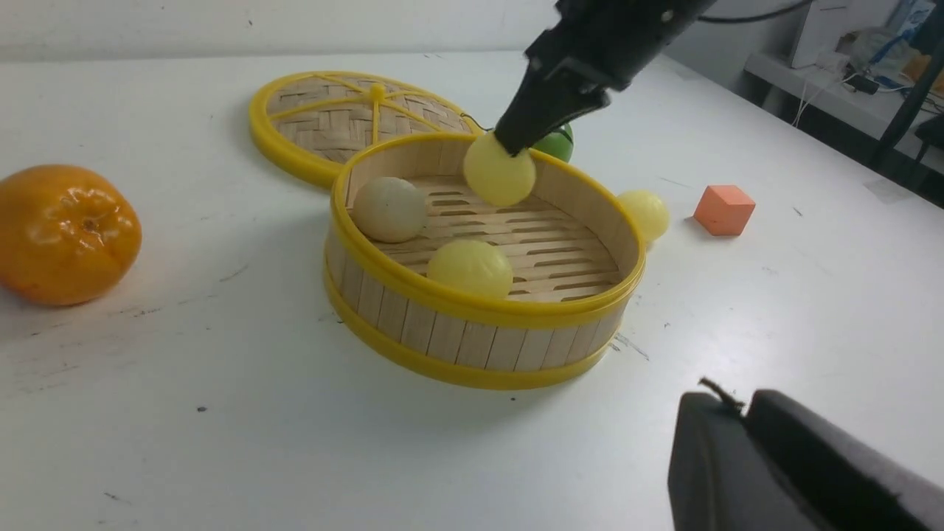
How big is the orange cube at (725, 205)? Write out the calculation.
Physical span ≈ 5.0 cm
Opposite edges: (711, 233), (736, 186)
Apparent span = √((736 − 711)² + (233 − 186)²) = 53 px
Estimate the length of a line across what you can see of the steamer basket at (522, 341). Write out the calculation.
Physical span ≈ 18.9 cm
Opposite edges: (331, 227), (628, 299)
Apparent span = √((628 − 331)² + (299 − 227)²) = 306 px
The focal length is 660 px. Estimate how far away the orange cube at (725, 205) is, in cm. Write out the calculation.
Distance = focal length × physical span / apparent span = 660 × 5.0 / 53 = 62.3 cm
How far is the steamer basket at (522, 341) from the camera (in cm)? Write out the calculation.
Distance = focal length × physical span / apparent span = 660 × 18.9 / 306 = 40.8 cm
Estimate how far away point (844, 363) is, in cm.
50.7
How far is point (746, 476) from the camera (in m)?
0.09
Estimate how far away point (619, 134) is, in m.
0.78
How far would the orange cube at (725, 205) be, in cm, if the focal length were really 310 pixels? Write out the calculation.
Distance = focal length × physical span / apparent span = 310 × 5.0 / 53 = 29.2 cm
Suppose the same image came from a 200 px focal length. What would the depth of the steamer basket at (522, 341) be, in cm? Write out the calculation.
Distance = focal length × physical span / apparent span = 200 × 18.9 / 306 = 12.4 cm
